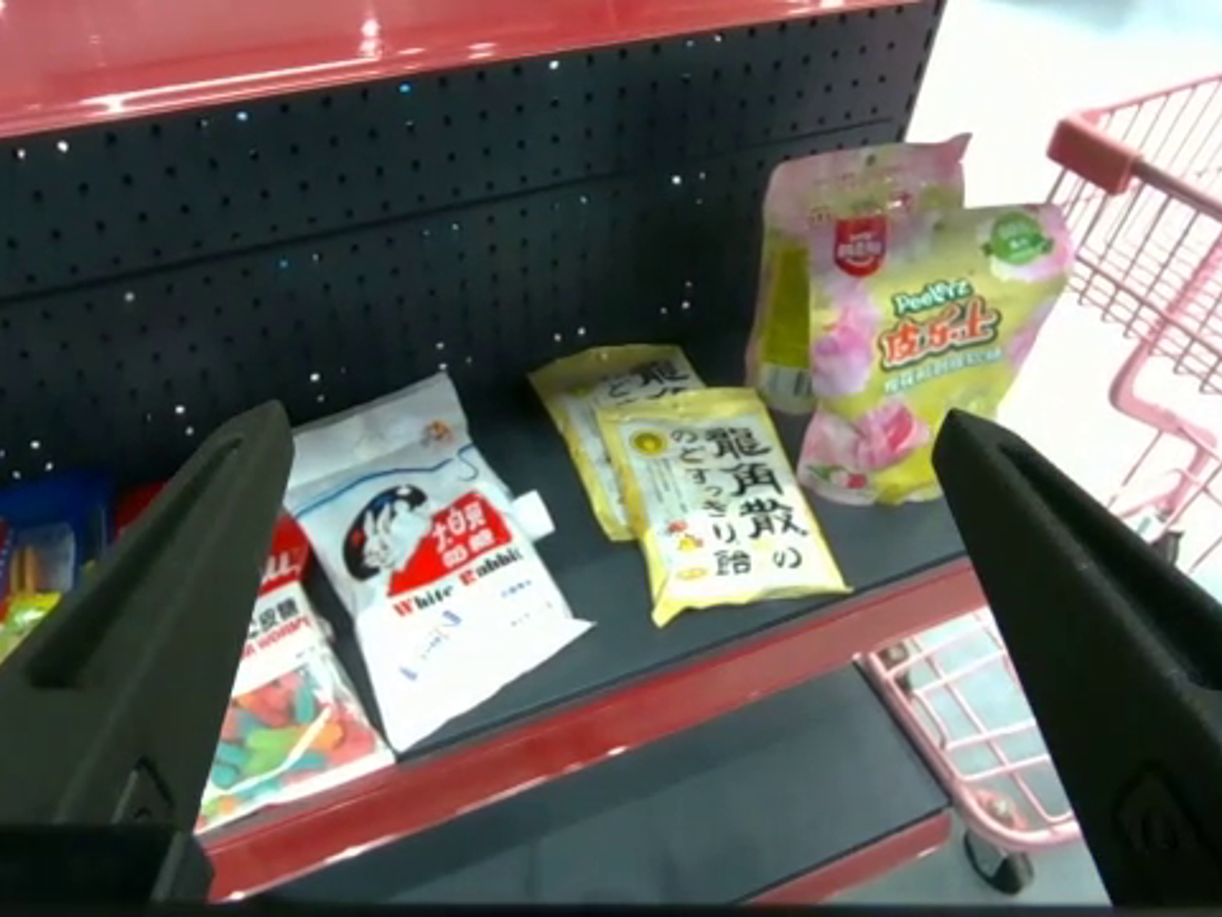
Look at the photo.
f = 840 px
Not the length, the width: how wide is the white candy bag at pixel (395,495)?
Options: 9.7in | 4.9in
4.9in
